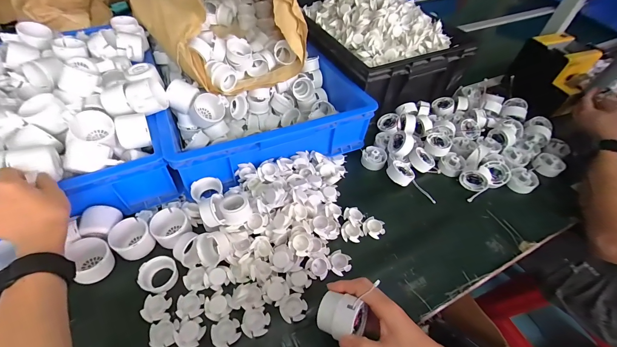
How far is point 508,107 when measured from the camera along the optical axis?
28.11 inches

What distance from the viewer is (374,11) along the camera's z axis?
679mm

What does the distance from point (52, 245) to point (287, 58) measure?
0.565 metres

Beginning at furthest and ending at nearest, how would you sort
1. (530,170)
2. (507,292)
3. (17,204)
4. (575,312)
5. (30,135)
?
1. (507,292)
2. (575,312)
3. (530,170)
4. (30,135)
5. (17,204)

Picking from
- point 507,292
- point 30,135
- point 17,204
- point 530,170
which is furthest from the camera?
point 507,292

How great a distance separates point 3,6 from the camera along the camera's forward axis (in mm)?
869

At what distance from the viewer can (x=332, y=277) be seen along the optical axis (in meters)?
0.456

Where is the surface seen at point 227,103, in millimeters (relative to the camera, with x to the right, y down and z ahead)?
(-171, -148, 589)

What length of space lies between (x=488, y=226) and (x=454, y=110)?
12.89 inches

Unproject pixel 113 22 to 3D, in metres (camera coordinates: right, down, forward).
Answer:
(-0.473, -0.366, 0.676)

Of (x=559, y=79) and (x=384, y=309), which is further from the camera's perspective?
(x=559, y=79)

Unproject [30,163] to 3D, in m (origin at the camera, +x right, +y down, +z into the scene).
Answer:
(-0.388, -0.013, 0.390)

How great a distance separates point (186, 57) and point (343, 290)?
50.2cm

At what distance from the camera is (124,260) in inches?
18.45

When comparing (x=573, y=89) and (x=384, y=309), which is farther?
(x=573, y=89)

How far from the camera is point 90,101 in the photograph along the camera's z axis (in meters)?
0.514

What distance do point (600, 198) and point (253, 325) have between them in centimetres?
71.9

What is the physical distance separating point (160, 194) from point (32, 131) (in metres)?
0.211

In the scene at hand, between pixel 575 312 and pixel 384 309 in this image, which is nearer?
pixel 384 309

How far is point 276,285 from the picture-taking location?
17.21 inches

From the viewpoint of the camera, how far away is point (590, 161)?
621 millimetres

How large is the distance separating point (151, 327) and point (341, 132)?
1.693ft

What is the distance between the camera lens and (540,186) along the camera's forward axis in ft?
1.967
